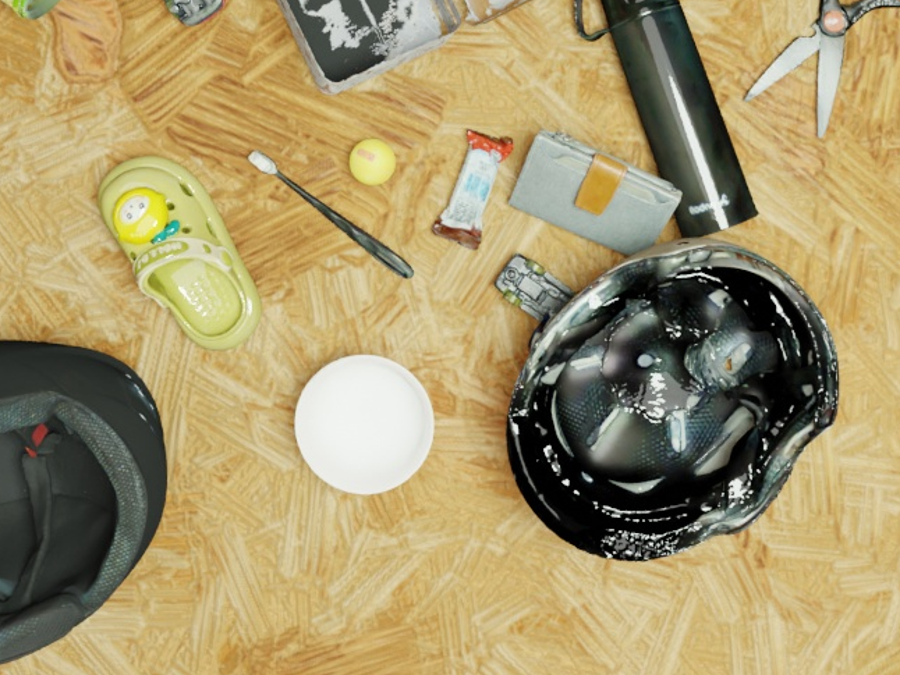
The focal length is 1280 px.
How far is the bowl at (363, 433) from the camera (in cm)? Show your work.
Opposite edges: (293, 424), (434, 424)
Actual size ≈ 12.2 cm
Size in the image = 434 − 293 = 141 px
Depth = focal length × actual size ÷ size in the image = 1280 × 12.2 ÷ 141 = 110.8 cm
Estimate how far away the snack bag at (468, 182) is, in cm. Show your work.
Opposite edges: (490, 136), (454, 241)
Actual size ≈ 9.7 cm
Size in the image = √((490 − 454)² + (241 − 136)²) = 111 px
Depth = focal length × actual size ÷ size in the image = 1280 × 9.7 ÷ 111 = 111.9 cm
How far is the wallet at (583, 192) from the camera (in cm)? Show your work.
Opposite edges: (523, 163), (666, 225)
Actual size ≈ 13.2 cm
Size in the image = √((666 − 523)² + (225 − 163)²) = 156 px
Depth = focal length × actual size ÷ size in the image = 1280 × 13.2 ÷ 156 = 108.3 cm
